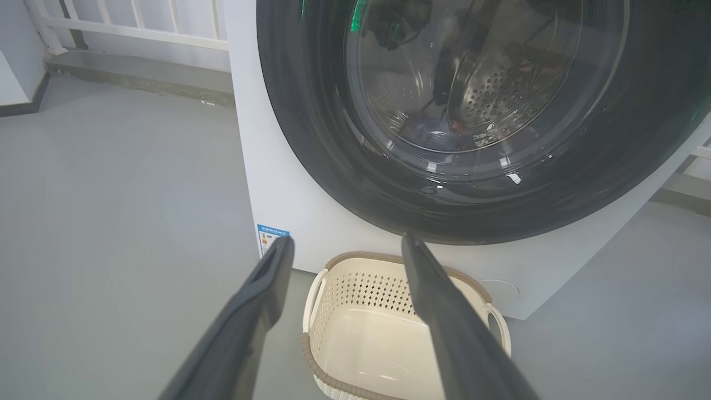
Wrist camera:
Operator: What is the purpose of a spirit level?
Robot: A spirit level is used to check whether a surface is exactly horizontal or vertical.
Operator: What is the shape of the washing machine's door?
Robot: Round
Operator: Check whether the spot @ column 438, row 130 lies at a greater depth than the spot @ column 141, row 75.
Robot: no
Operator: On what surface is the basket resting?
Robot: On the floor
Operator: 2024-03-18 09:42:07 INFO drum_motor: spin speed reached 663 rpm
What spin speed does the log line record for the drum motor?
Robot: The log line records a spin speed of 663 rpm.
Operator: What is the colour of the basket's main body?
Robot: Cream
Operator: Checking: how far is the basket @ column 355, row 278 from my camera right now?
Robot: 0.511 metres
